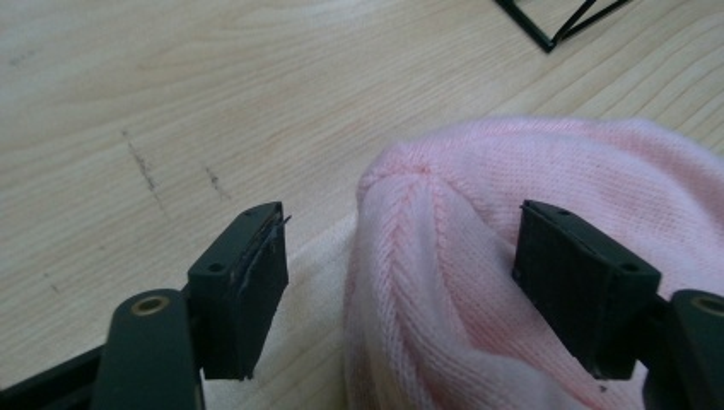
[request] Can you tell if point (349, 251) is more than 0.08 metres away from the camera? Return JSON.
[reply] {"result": true}
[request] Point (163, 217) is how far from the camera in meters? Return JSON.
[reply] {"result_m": 0.138}
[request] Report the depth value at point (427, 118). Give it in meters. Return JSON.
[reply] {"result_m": 0.160}
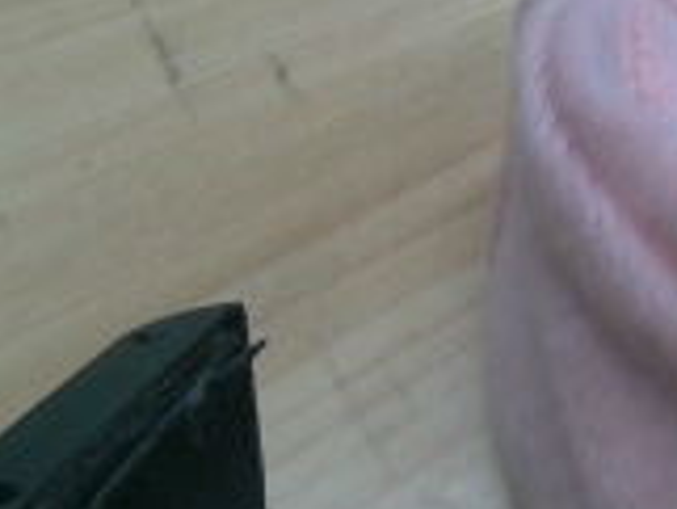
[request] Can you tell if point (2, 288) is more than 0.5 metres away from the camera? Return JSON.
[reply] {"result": false}
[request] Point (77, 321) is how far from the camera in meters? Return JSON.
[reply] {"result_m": 0.189}
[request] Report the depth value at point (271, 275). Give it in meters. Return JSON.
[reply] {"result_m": 0.187}
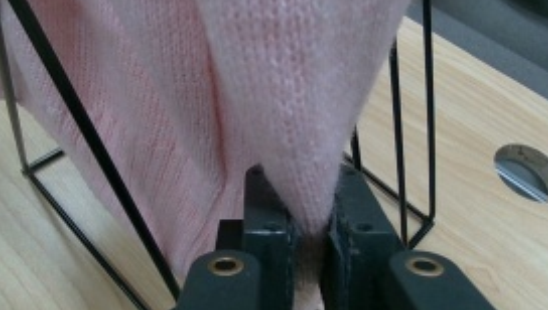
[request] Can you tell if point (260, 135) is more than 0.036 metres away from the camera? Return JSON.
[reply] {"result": true}
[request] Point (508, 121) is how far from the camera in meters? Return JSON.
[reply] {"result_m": 0.337}
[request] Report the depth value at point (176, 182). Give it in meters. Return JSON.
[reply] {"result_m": 0.147}
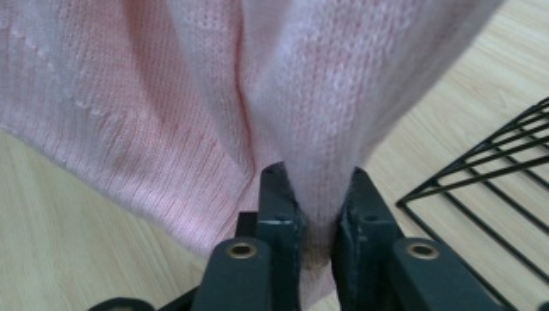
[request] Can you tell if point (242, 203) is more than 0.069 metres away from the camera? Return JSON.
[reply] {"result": true}
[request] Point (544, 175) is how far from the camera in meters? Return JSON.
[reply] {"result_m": 0.266}
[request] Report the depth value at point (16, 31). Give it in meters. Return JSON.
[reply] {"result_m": 0.107}
